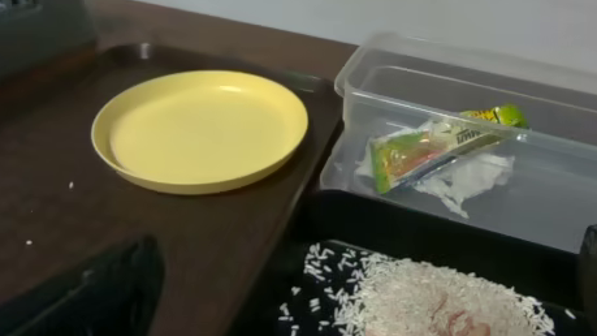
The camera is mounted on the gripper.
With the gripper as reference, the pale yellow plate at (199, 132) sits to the left.
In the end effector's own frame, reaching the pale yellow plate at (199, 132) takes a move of 6.1 inches to the left, 4.4 inches down and 11.0 inches forward.
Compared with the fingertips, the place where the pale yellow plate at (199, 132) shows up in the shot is higher.
